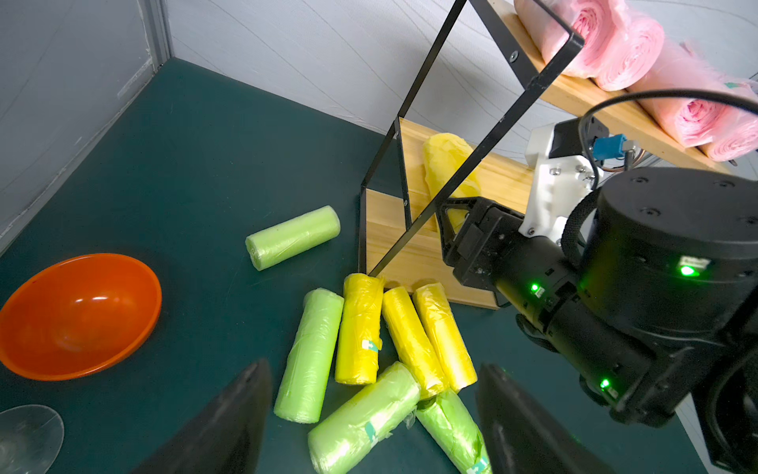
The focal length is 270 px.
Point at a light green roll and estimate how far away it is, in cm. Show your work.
Position in the image: (282, 241)
Edge pixels: (250, 255), (338, 217)
Size in the image = sqrt((338 - 250)^2 + (255 - 217)^2) = 96 px
Physical size: about 13.8 cm
Depth = focal length * physical size / size in the image = 270 * 13.8 / 96 = 38.8 cm
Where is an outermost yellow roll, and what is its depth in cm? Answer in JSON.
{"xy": [430, 298], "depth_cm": 40.9}
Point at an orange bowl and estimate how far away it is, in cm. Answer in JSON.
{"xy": [80, 316], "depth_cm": 27.1}
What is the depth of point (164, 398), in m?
0.279
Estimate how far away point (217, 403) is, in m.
0.075
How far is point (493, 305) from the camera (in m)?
0.509
